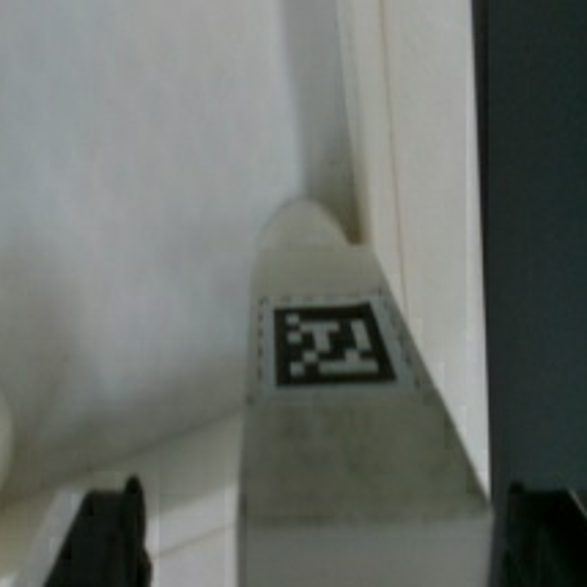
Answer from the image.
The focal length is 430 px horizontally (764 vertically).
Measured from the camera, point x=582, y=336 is 15.5 cm away.
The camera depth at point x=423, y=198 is 11.3 cm.
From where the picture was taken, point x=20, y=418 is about 14.4 cm away.
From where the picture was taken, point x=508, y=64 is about 13.5 cm away.
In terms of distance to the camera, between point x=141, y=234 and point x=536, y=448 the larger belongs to point x=536, y=448.
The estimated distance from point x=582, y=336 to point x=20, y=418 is 19.4 cm.
